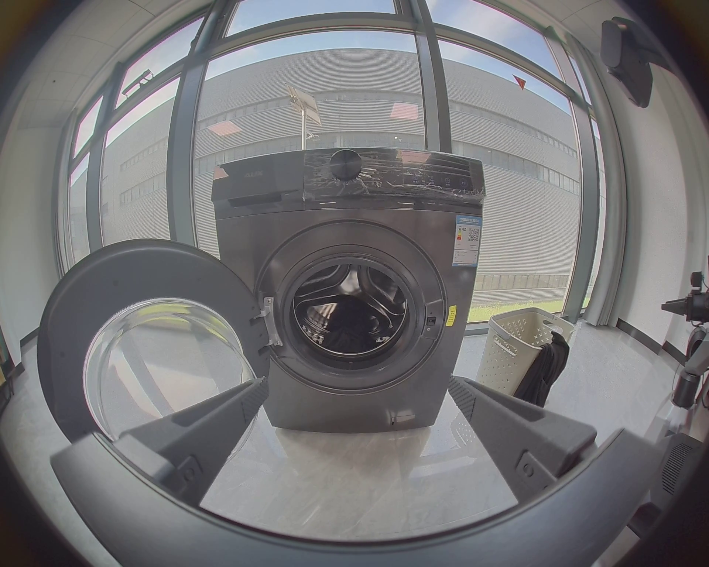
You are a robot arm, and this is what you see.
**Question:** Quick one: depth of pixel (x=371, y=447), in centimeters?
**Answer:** 52.8cm.

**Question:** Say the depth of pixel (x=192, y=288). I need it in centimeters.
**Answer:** 25.2cm.

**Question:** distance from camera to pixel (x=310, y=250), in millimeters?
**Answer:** 389mm.

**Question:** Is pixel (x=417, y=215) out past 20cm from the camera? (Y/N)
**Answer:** Y.

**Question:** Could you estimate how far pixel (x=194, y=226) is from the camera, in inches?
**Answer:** 37.5in.

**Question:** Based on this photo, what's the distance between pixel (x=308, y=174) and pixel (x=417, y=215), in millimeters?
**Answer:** 226mm.

